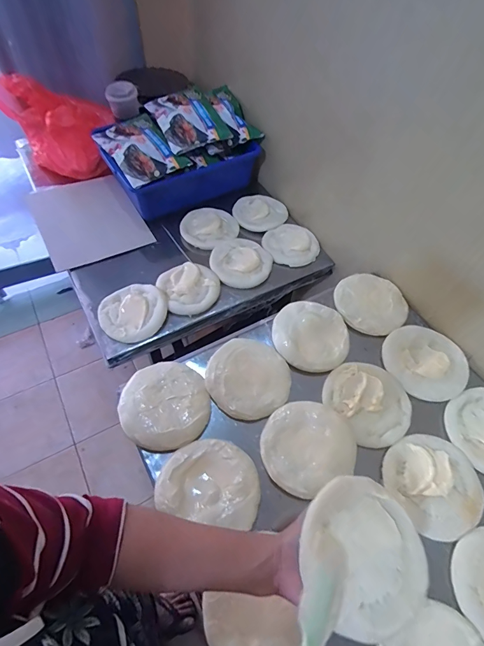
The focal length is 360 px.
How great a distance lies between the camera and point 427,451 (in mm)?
575

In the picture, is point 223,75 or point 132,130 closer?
point 132,130

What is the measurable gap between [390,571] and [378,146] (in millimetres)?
802

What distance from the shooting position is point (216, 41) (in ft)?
3.337

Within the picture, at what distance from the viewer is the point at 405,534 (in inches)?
16.16

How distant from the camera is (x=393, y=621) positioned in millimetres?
369

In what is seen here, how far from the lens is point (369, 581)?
380 mm

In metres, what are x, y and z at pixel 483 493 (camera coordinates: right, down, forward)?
(0.375, 0.264, 0.554)

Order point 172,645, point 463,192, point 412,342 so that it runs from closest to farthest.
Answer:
point 463,192 < point 412,342 < point 172,645

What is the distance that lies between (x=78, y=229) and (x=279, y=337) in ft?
3.374

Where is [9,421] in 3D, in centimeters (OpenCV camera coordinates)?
(-91.7, 38.9, 140.9)

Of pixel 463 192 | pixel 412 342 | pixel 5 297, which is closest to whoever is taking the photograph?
pixel 463 192

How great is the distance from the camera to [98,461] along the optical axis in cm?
129.1

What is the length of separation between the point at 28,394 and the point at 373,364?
138.4 centimetres

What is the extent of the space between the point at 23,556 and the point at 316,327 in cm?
55.6

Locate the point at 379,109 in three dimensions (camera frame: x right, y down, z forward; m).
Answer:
(0.300, -0.464, 0.775)

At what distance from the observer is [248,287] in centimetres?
85.5

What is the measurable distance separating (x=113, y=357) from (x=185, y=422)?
10.11 inches

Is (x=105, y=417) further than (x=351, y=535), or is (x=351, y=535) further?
(x=105, y=417)

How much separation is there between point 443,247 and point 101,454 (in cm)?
126.0

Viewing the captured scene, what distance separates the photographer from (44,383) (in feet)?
4.819

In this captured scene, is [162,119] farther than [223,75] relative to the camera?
No

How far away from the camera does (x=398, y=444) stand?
58.7cm
